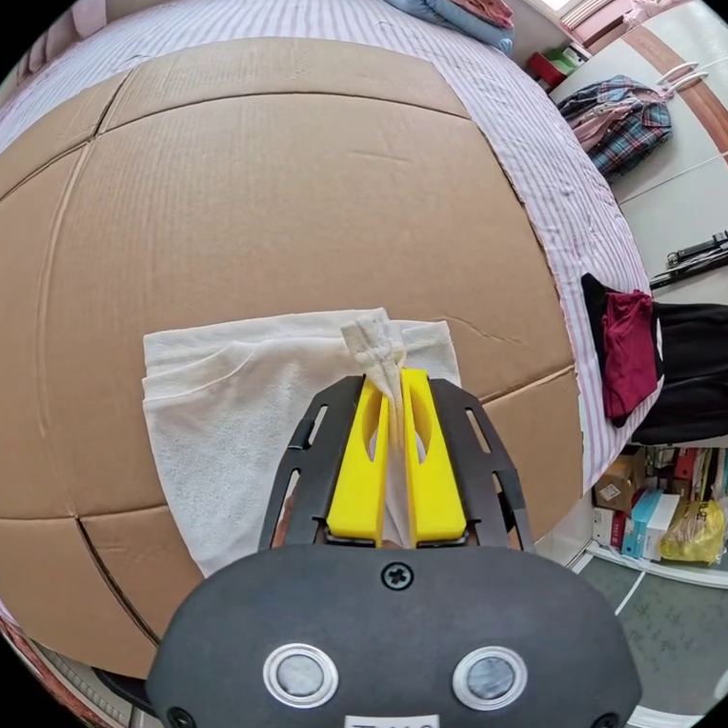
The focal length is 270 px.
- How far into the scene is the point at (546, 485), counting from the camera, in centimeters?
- approximately 38.5 centimeters
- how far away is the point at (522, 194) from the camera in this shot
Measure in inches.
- approximately 18.1 inches
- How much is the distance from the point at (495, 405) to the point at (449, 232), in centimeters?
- approximately 26.8 centimeters
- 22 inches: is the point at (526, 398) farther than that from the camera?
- nope
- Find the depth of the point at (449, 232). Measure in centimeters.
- approximately 36.2 centimeters
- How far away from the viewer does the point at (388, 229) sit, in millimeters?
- approximately 329 millimeters
